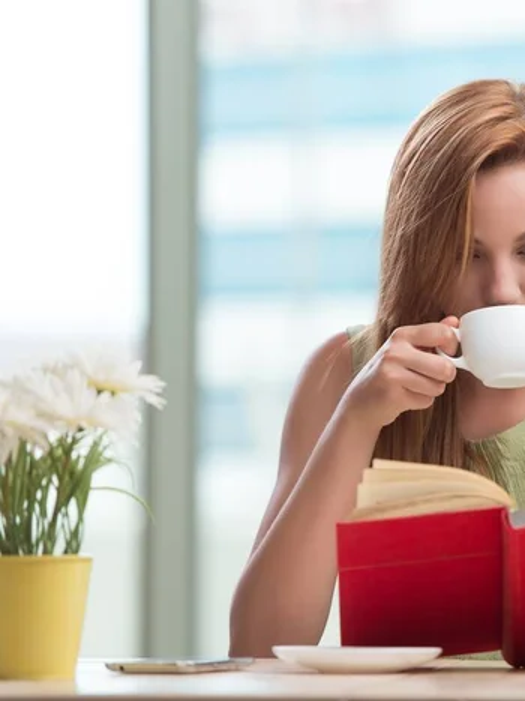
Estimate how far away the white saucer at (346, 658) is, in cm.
293.2
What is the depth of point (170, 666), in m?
2.998
